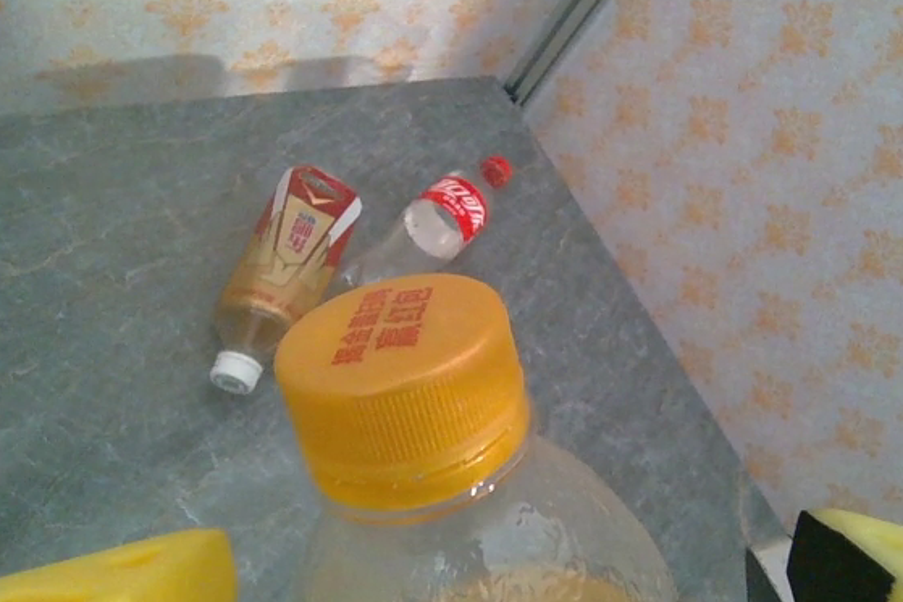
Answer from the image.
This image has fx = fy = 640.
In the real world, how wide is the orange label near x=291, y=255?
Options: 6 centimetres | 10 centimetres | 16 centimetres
6 centimetres
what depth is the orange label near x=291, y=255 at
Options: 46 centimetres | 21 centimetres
46 centimetres
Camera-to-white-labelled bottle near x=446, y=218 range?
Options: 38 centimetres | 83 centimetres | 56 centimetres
56 centimetres
